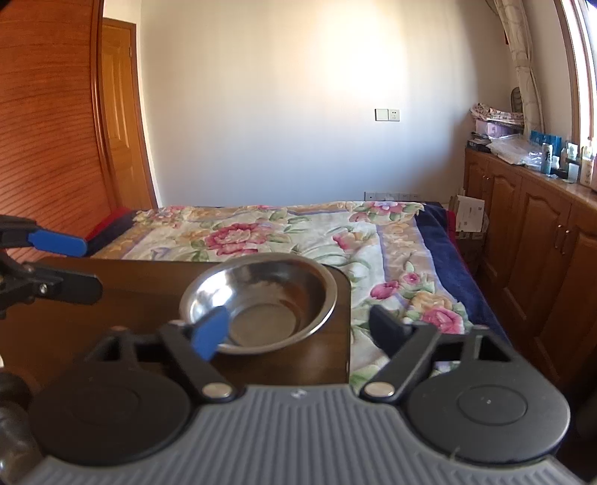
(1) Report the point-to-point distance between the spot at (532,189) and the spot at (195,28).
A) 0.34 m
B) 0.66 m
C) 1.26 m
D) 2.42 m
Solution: D
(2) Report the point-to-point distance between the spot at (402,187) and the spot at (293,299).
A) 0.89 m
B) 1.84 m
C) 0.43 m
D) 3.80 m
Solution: B
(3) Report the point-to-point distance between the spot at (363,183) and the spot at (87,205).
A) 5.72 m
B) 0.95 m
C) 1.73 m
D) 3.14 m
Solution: C
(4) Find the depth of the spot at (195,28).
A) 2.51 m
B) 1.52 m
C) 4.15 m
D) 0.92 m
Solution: B
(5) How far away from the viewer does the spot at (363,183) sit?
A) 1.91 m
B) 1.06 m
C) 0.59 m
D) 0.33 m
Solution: A
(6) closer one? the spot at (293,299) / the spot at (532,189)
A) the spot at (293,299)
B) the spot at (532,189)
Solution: A
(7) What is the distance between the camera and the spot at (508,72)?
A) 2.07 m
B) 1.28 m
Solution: B
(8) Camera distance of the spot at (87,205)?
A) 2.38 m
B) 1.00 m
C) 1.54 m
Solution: B
